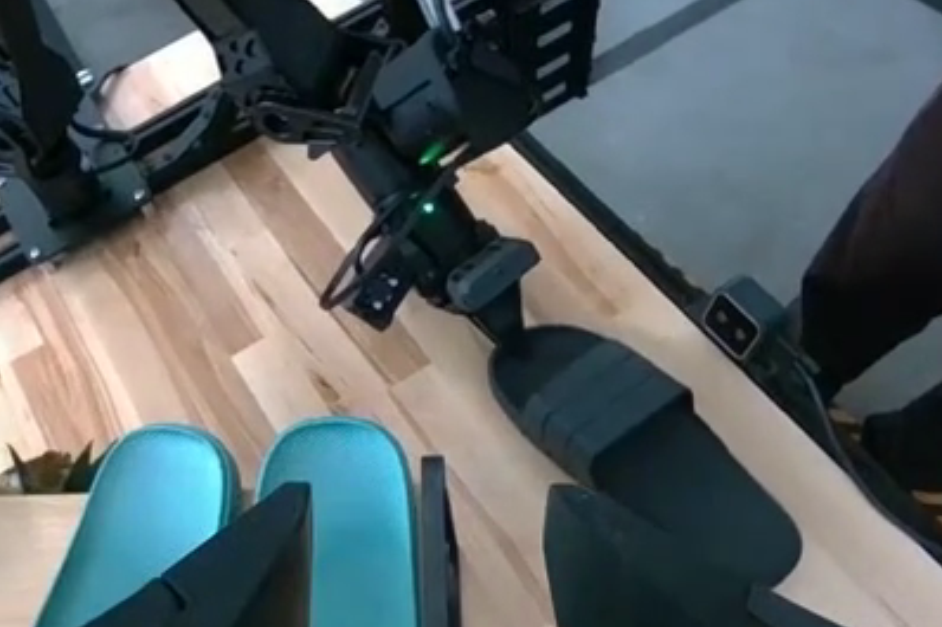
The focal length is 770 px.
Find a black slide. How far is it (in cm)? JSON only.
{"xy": [602, 410], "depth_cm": 50.4}
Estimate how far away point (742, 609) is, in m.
0.07
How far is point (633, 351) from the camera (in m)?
0.53
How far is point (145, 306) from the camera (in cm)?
67.1
